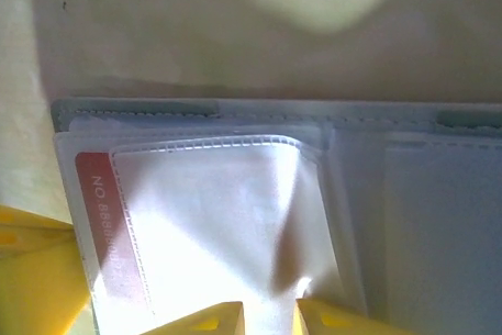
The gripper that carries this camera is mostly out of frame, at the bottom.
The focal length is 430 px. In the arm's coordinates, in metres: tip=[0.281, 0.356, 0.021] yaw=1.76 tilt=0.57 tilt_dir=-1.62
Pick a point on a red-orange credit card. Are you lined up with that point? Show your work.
Red-orange credit card: at (122, 281)
Going straight down, the gripper lands at: (277, 313)
Error right in the image ≈ -0.043 m
Error up in the image ≈ -0.002 m
Image right, in the arm's axes = (cos(yaw), sin(yaw)) = (cos(1.76), sin(1.76)) = (-0.188, 0.982)
Image up, in the arm's axes = (-sin(yaw), cos(yaw)) = (-0.982, -0.188)
Move = error right × image right + error up × image up = -0.043 × (-0.188, 0.982) + (-0.002) × (-0.982, -0.188) = (0.010, -0.042) m
New position = tip + move = (0.281, 0.356) + (0.010, -0.042) = (0.291, 0.314) m
Distance to move = √(0.010² + (-0.042)²) = 0.043 m
Lined up (within 0.02 m)? 0.043 ≥ 0.02, so no
